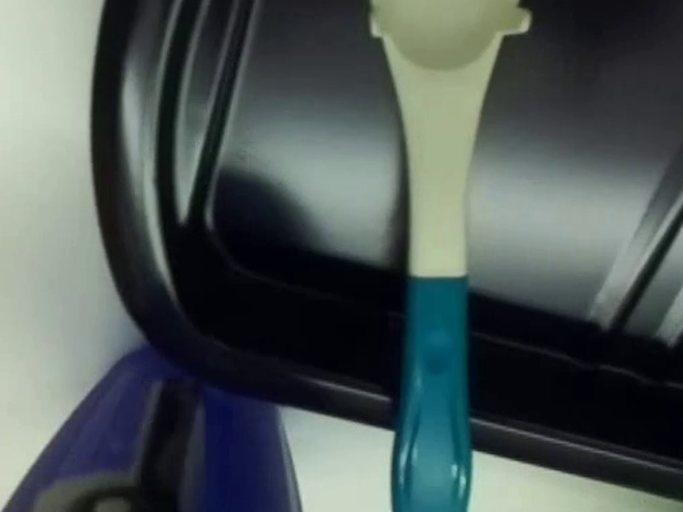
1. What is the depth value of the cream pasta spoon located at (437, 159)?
I'd estimate 20.1 centimeters.
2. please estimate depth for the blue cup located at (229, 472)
The depth is 20.5 centimeters.
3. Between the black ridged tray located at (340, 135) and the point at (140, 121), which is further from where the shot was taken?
The black ridged tray located at (340, 135).
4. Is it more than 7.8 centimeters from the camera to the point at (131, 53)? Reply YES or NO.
YES.
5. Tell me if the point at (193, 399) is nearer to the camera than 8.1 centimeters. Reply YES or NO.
NO.
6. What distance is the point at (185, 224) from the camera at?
Approximately 22.3 centimeters.
